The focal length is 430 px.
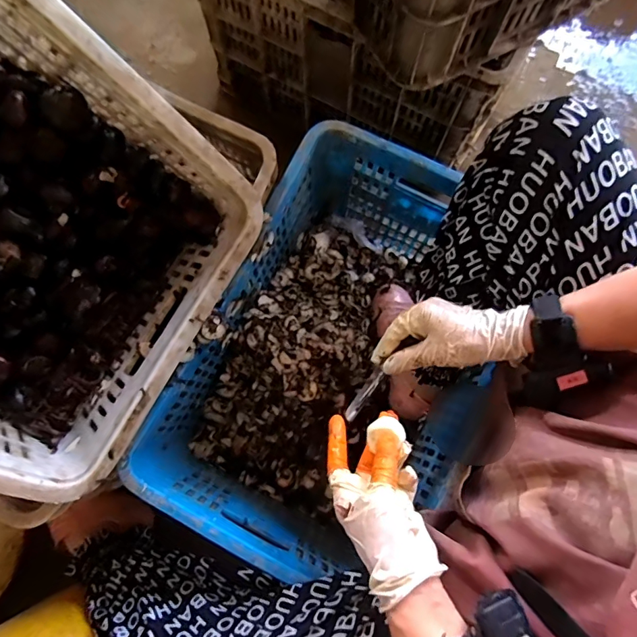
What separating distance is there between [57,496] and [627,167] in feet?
1.933

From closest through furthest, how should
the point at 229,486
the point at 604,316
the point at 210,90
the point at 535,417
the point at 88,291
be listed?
the point at 604,316, the point at 535,417, the point at 88,291, the point at 229,486, the point at 210,90

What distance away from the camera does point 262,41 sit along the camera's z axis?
0.731 meters

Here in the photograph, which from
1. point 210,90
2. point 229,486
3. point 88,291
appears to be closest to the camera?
point 88,291

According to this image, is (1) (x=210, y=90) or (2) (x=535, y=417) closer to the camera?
(2) (x=535, y=417)

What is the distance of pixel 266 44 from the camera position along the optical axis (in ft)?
2.401

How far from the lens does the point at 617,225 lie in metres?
0.381

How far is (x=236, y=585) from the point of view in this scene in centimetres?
50.1

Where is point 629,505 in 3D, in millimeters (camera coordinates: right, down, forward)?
(222, 133, 308)

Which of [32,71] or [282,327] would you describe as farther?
[282,327]

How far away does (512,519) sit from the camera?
1.157 feet

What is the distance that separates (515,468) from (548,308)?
0.145 m

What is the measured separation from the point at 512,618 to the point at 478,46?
0.593 metres

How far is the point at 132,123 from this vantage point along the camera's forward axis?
42.8 centimetres

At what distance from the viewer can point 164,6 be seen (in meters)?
0.941

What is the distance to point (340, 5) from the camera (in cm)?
57.9

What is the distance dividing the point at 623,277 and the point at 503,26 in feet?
1.150

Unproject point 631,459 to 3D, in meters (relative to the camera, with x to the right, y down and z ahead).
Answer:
(0.233, 0.105, 0.321)

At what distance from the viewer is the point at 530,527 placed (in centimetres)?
33.9

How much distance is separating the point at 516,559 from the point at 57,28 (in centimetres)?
55.1

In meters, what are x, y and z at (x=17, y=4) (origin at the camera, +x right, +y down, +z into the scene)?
(-0.233, -0.243, 0.335)

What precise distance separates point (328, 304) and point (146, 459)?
33.7 centimetres

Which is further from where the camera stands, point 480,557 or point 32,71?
point 32,71
